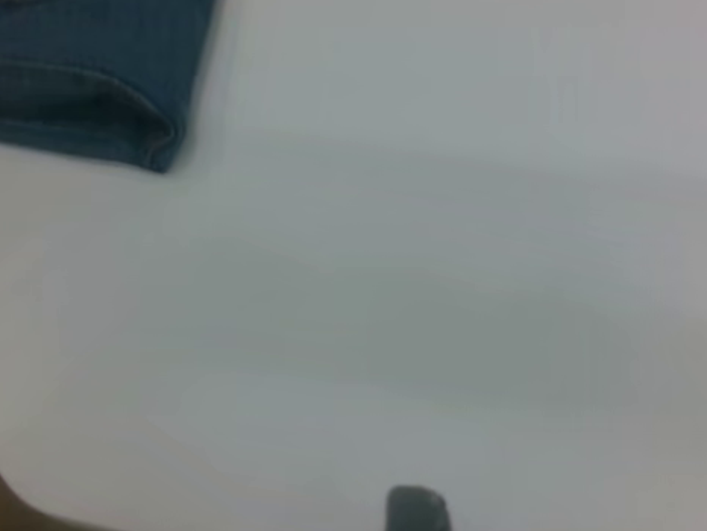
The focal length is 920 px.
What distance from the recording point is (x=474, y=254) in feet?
1.49

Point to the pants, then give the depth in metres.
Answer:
(32, 37), 0.505 metres

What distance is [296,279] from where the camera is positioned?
0.45 meters

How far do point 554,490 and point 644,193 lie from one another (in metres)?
0.15

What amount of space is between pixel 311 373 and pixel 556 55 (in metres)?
0.22

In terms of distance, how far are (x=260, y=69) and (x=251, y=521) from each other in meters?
0.24

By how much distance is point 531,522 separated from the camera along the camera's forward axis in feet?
1.30

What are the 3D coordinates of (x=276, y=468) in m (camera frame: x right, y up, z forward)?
(-0.035, -0.092, 0.413)

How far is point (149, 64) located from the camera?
0.49 metres

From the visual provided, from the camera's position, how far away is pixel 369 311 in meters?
0.44

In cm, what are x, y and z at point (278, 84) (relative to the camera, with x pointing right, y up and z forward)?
(-4.1, 9.8, 50.5)

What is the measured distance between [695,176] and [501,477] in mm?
180

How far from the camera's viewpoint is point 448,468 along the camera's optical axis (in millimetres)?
409

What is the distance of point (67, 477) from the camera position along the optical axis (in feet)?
1.36

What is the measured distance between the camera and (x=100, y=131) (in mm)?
491
